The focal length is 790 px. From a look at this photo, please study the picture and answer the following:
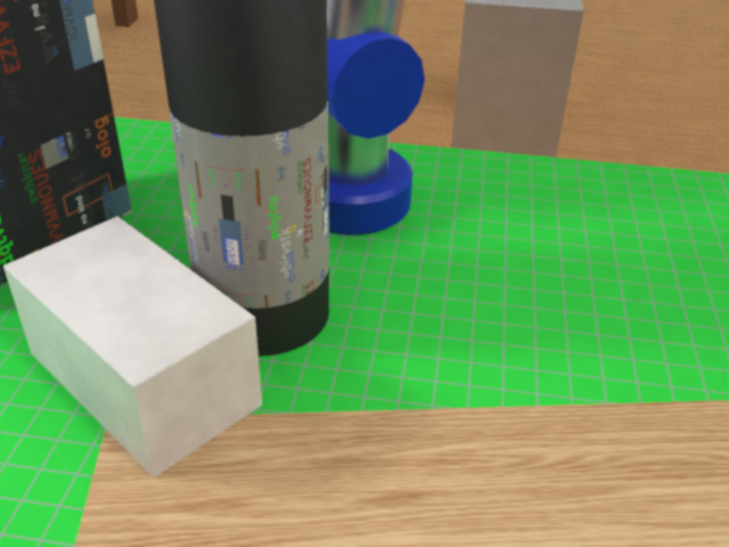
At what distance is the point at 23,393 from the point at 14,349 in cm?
4.3

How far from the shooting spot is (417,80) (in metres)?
0.559

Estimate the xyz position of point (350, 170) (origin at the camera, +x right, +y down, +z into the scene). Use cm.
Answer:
(-1.1, -7.7, 59.5)

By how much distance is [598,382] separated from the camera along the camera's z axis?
49.1 centimetres

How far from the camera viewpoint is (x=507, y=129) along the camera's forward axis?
1.971 meters

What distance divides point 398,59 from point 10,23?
0.246 m

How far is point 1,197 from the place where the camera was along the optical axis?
20.77 inches

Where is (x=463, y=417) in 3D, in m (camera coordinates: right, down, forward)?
(0.058, 0.084, 0.464)

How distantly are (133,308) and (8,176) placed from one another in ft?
0.555

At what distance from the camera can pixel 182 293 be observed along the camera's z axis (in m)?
0.440

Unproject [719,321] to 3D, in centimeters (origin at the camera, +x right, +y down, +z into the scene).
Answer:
(24.1, 3.3, 53.9)

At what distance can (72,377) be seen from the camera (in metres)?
0.455

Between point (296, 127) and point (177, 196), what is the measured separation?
26.2 cm

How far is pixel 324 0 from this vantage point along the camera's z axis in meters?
0.401

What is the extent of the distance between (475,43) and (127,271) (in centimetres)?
154.9

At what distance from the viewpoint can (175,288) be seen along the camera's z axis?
443mm

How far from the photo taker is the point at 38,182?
547 mm

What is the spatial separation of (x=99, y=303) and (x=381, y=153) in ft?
0.829
